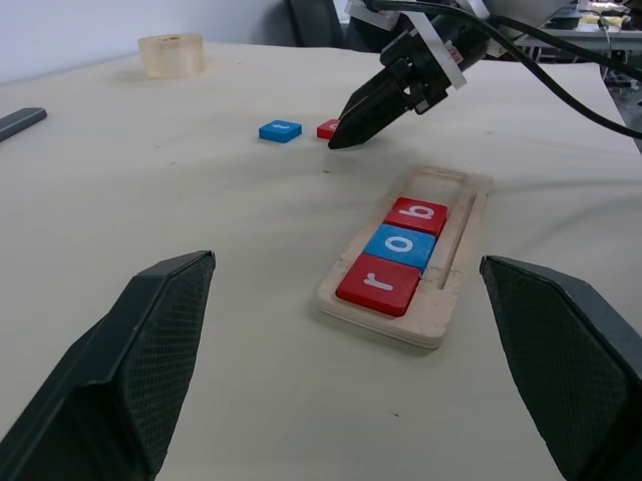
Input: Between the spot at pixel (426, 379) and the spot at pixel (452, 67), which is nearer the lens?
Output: spot at pixel (426, 379)
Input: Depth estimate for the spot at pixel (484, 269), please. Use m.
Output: 0.105
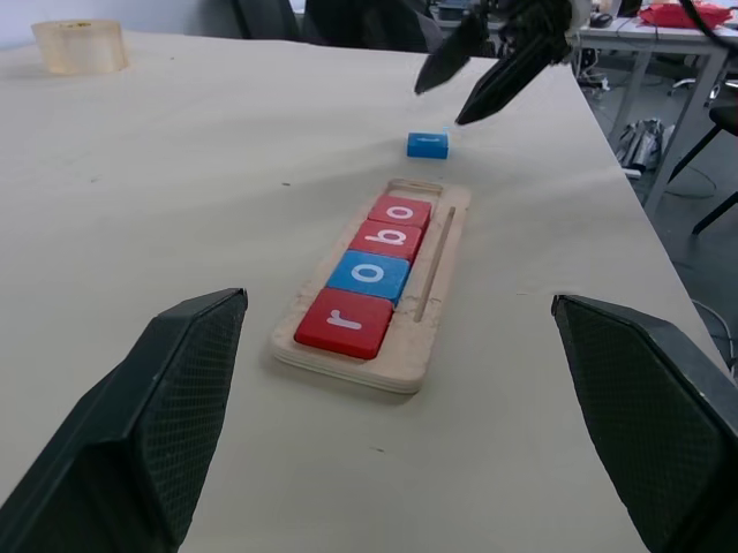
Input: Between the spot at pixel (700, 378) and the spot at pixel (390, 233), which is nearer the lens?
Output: spot at pixel (700, 378)
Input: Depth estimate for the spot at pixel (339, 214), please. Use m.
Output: 0.269
